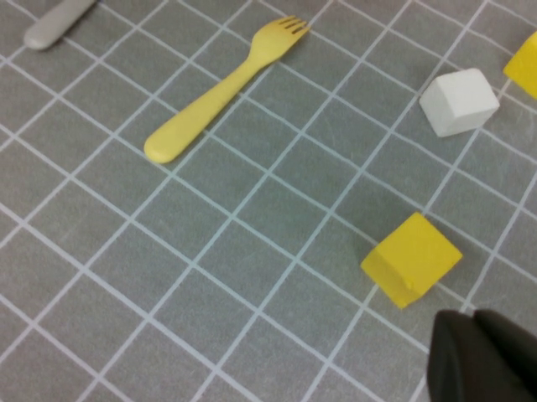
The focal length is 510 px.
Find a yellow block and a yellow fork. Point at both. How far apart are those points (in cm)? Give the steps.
Yellow block: at (409, 261), depth: about 30.0 cm
Yellow fork: at (280, 33), depth: about 39.7 cm
Difference across the image: about 18.3 cm
Depth difference = 39.7 - 30.0 = 9.7 cm
Straight-line distance = sqrt(difference across the image^2 + depth difference^2) = sqrt(18.3^2 + 9.7^2) = 20.7 cm
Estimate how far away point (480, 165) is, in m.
0.379
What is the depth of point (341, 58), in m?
0.409
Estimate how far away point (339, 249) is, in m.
0.342
